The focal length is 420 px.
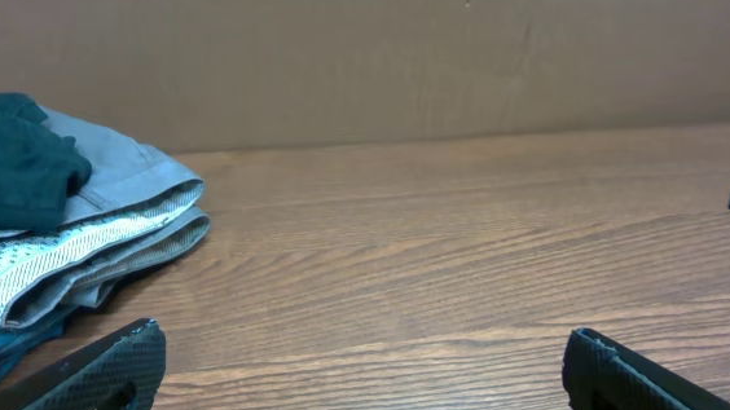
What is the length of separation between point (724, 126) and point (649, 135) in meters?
0.169

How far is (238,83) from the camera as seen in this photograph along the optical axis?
55.2 centimetres

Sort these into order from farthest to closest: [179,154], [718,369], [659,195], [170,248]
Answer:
[179,154]
[659,195]
[170,248]
[718,369]

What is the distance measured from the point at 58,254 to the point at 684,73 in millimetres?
860

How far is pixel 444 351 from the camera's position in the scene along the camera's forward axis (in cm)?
30.6

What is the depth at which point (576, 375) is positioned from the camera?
0.091 metres

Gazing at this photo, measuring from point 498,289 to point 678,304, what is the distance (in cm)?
14.9

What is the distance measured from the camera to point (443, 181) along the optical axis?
0.530 metres

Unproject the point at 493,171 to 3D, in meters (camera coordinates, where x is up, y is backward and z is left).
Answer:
(0.045, -0.558, -0.171)

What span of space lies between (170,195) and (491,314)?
0.291 m

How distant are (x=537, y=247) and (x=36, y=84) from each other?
0.616 m

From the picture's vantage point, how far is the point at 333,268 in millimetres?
385

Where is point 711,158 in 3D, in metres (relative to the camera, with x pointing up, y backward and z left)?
(0.068, -0.605, -0.507)

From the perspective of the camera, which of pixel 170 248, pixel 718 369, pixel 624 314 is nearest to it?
pixel 718 369

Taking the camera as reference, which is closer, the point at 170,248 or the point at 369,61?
the point at 170,248

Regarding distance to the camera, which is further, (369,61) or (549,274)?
(369,61)

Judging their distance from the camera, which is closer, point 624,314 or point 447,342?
point 447,342

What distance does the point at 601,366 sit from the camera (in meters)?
0.082

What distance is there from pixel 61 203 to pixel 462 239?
34.1cm

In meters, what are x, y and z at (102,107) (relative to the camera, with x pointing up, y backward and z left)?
(0.127, -0.543, 0.342)

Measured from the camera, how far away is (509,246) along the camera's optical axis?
0.416m

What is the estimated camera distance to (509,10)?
0.557 metres

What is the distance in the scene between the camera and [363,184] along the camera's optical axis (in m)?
0.524
